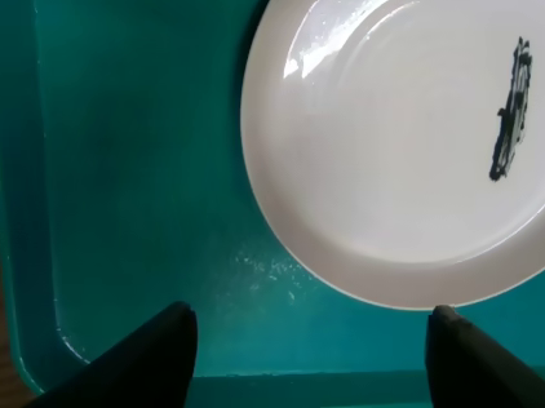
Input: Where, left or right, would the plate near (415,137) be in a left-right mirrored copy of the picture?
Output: Left.
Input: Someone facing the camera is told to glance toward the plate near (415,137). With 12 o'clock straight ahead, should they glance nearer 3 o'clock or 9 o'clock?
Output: 9 o'clock.
